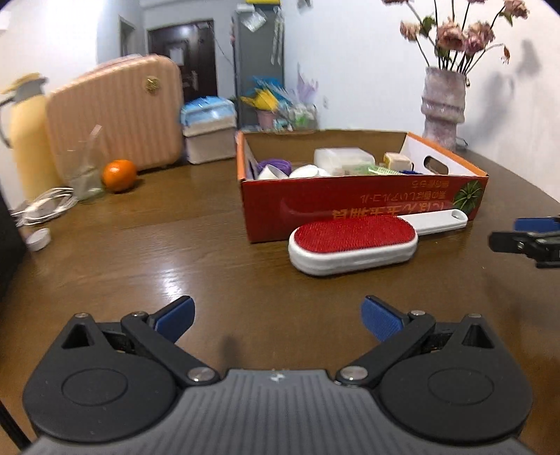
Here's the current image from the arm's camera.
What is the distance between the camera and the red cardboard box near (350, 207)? 25.6cm
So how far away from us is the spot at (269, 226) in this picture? 25.7cm
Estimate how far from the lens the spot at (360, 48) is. 115.4cm
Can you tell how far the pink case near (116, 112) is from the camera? 37.9cm
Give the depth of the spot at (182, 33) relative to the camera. 316.5cm
